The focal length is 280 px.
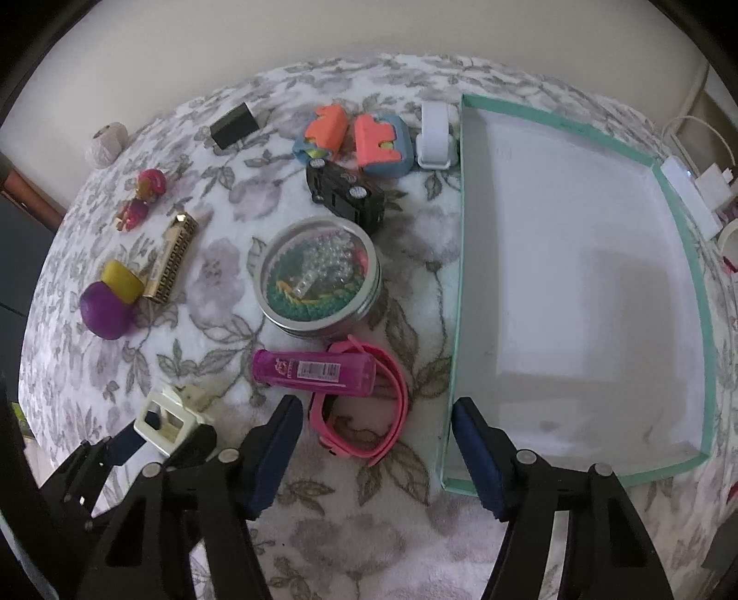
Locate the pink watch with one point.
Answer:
[365,416]

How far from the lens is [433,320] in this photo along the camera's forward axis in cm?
16.1

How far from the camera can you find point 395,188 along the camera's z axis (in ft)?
0.63

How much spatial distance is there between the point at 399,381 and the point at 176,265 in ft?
0.67

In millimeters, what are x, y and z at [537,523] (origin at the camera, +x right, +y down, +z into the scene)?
(38, 46, 46)

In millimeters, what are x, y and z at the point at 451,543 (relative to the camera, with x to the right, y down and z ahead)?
(44, 125, 122)

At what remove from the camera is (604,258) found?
0.507 feet

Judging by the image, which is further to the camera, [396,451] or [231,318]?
[231,318]

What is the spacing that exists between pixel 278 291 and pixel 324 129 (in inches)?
6.20

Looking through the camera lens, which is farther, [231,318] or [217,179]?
[217,179]

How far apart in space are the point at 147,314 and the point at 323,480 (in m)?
0.20

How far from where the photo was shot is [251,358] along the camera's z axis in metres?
0.17

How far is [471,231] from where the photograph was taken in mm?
171

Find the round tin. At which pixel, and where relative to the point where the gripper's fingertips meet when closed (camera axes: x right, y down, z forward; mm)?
[321,282], offset (-29, -59, 17)

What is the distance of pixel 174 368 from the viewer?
0.17 m

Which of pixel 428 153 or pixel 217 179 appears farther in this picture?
pixel 217 179

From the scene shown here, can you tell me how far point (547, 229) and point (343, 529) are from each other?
236mm

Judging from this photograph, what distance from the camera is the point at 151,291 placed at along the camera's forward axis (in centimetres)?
17.4

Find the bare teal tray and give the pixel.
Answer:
[692,259]

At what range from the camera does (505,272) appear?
0.16m
